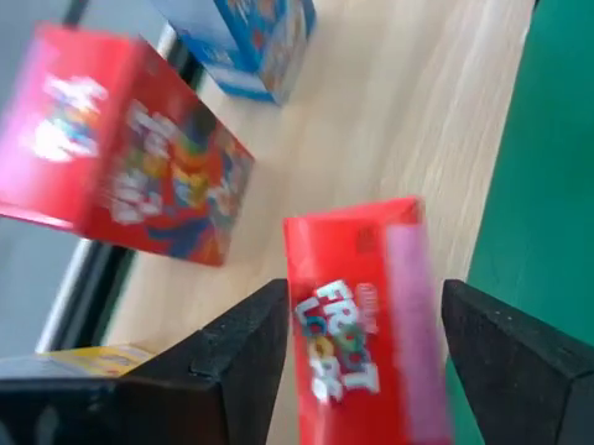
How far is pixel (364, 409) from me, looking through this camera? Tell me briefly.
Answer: I'd estimate 8.6 centimetres.
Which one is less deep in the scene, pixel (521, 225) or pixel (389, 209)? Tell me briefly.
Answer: Pixel (389, 209) is nearer the lens.
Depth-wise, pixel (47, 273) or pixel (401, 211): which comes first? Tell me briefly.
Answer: That's pixel (401, 211).
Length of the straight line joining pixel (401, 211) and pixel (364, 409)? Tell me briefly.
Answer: Approximately 4.5 centimetres.
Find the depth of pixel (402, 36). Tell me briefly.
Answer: Depth: 25.1 centimetres.
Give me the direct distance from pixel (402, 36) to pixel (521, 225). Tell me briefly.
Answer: 14.6 centimetres
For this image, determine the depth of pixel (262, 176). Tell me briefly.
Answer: I'd say 25.3 centimetres.
